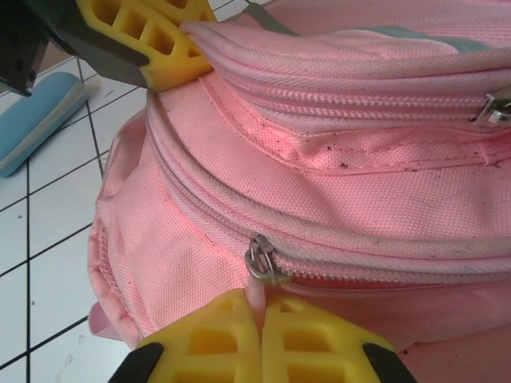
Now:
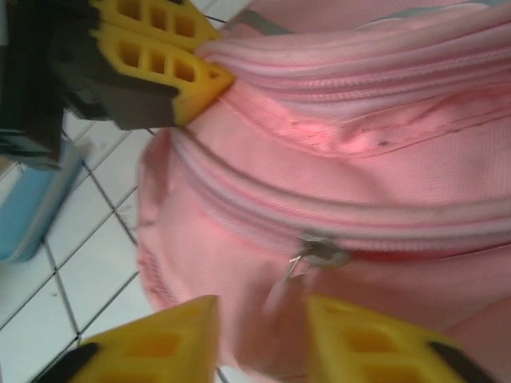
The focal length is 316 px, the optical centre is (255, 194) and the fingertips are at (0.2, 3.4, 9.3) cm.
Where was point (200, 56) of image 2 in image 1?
[183, 31]
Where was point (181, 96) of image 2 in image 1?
[150, 66]
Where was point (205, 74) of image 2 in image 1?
[184, 50]
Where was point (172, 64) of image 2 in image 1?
[151, 31]
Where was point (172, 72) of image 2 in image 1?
[148, 39]
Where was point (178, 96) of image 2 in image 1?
[147, 65]
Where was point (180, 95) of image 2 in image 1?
[149, 64]
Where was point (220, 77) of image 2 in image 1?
[201, 57]
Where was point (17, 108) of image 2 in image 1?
out of view
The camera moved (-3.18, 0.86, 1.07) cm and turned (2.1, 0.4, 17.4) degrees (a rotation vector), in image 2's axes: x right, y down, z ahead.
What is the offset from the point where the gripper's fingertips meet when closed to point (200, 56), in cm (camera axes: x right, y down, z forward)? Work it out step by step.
Match in image 1: (183, 31)
Lens distortion: small
With the camera's turn undone = (183, 31) rotated by (-2.1, -0.4, -17.4) degrees = (139, 74)
Parallax in x = 139 - 200 = -61 px
Pixels from centre = 139 - 255 = -116 px
Depth = (focal length · move right - pixels from centre · move ahead) / parallax = (316 · (-3.18) - (-116) · 1.07) / (-61) = (-1004.88 - (-124.12)) / (-61) = -880.76 / (-61) = 14.4 cm
Right of the camera = (x - centre x) · depth / focal length = (200 - 255) · 14.4 / 316 = -2.5 cm
Down from the camera = (y - centre y) · depth / focal length = (56 - 194) · 14.4 / 316 = -6.3 cm
Offset = (right, down, depth) - fingertips = (-2.5, -6.3, 14.4) - (0.2, 3.4, 9.3) = (-2.7, -9.7, 5.1) cm
Would the fingertips close on that exact spot? no
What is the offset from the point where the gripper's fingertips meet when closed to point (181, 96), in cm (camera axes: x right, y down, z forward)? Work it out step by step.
Match in image 1: (150, 66)
Lens distortion: small
With the camera's turn undone = (150, 66) rotated by (-2.1, -0.4, -17.4) degrees = (117, 116)
Parallax in x = 117 - 181 = -64 px
Pixels from centre = 117 - 255 = -138 px
Depth = (focal length · move right - pixels from centre · move ahead) / parallax = (316 · (-3.18) - (-138) · 1.07) / (-64) = (-1004.88 - (-147.66)) / (-64) = -857.22 / (-64) = 13.4 cm
Right of the camera = (x - centre x) · depth / focal length = (181 - 255) · 13.4 / 316 = -3.1 cm
Down from the camera = (y - centre y) · depth / focal length = (96 - 194) · 13.4 / 316 = -4.2 cm
Offset = (right, down, depth) - fingertips = (-3.1, -4.2, 13.4) - (0.2, 3.4, 9.3) = (-3.3, -7.6, 4.1) cm
Would the fingertips close on that exact spot? no
